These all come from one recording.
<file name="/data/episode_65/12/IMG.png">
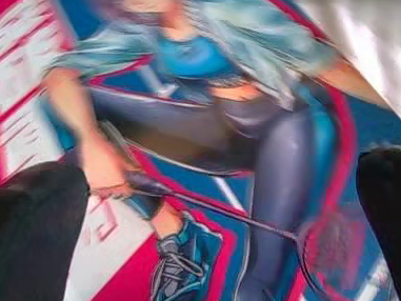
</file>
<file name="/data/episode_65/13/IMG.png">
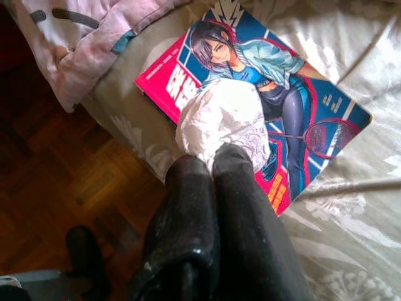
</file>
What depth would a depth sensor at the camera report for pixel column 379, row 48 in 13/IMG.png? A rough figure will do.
about 28 centimetres

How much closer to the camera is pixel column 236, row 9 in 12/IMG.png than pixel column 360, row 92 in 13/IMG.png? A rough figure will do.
10 centimetres

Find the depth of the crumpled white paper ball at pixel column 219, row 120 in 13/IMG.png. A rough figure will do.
about 10 centimetres

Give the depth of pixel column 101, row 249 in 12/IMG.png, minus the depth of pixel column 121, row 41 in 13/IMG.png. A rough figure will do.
-14 centimetres

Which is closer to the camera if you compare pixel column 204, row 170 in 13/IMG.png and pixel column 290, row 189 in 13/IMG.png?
pixel column 204, row 170 in 13/IMG.png

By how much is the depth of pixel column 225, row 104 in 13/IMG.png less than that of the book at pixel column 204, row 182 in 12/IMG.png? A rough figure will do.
4 centimetres

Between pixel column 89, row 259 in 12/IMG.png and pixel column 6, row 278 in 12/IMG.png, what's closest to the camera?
pixel column 6, row 278 in 12/IMG.png

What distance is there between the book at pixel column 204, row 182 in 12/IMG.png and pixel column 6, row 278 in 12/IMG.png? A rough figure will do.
about 9 centimetres

